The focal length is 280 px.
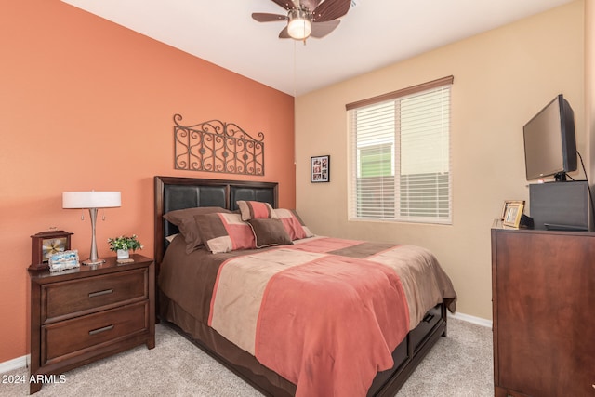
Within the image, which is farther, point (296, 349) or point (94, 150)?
point (94, 150)

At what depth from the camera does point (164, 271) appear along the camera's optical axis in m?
2.58

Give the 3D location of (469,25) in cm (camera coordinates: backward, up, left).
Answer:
(-259, 162, -161)

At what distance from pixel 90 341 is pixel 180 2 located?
2.71 m

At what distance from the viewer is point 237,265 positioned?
1.93 m

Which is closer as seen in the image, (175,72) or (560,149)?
(560,149)

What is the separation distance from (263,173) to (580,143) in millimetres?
3233

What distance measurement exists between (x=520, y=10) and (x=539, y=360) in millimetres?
2735

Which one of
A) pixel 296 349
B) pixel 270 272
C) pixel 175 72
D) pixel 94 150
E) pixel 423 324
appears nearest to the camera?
pixel 296 349

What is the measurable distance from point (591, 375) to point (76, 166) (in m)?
3.62

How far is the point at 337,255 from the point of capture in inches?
86.7

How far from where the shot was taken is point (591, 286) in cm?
135

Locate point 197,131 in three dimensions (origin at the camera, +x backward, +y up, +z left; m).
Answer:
(-3.16, 0.77, 1.15)

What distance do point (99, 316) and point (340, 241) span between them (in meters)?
2.14

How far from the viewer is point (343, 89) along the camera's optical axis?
3.81 meters

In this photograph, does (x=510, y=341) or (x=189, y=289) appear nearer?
(x=510, y=341)

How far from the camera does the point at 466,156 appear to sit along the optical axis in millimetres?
2805

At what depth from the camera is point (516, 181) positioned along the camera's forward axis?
2512 millimetres

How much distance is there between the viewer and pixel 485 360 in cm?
208

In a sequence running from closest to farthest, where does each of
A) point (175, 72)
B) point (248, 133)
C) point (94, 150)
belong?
1. point (94, 150)
2. point (175, 72)
3. point (248, 133)

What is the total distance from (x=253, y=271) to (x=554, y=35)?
314cm

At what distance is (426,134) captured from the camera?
3.12 meters

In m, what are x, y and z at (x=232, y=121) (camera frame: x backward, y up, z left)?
(-3.53, 0.99, 0.83)
